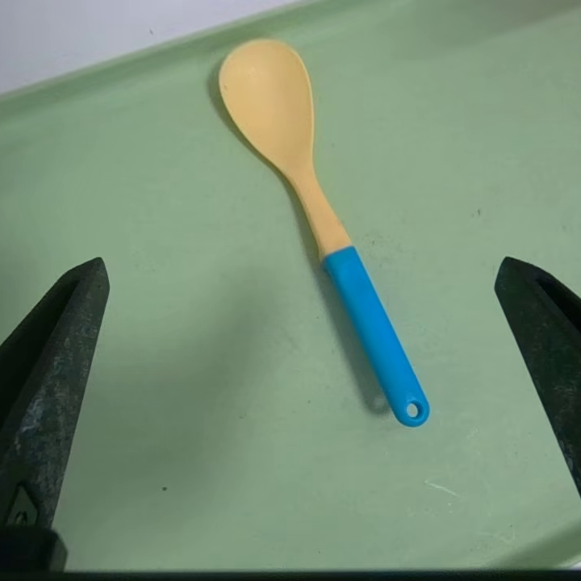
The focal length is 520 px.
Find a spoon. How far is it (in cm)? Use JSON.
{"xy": [322, 222], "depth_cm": 22.9}
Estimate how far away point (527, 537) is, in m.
0.219
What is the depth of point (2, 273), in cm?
22.2
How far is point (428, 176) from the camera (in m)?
0.246
